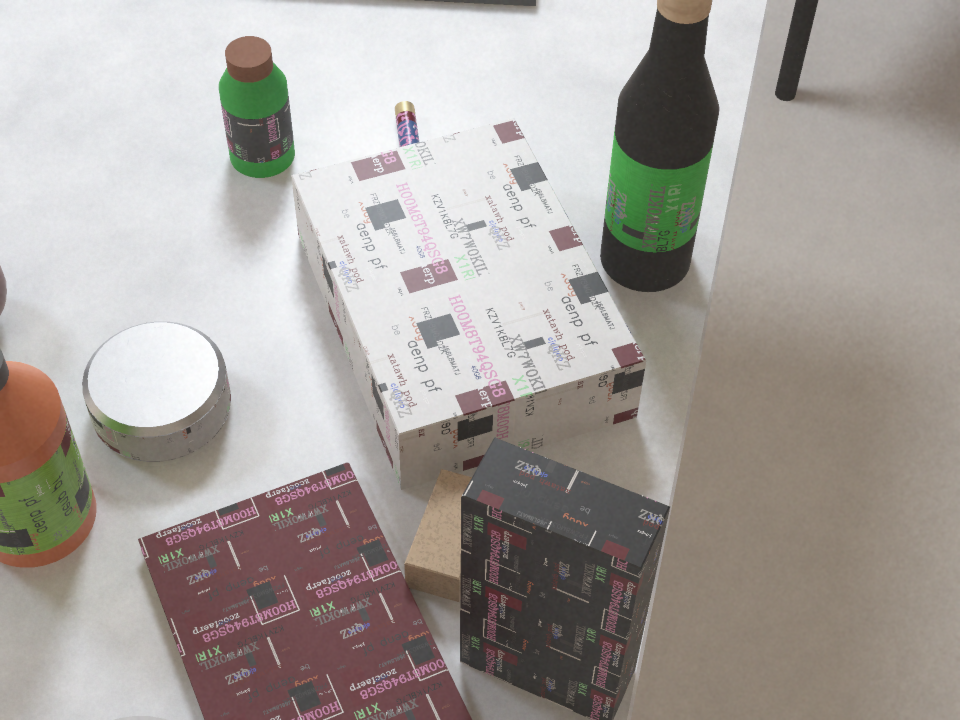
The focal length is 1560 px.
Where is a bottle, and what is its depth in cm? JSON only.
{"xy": [256, 109], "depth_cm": 102.0}
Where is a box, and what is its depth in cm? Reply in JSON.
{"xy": [439, 541], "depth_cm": 87.2}
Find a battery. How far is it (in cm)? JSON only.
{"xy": [406, 123], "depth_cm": 108.5}
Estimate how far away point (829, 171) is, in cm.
204.3
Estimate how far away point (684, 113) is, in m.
0.90
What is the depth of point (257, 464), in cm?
93.3
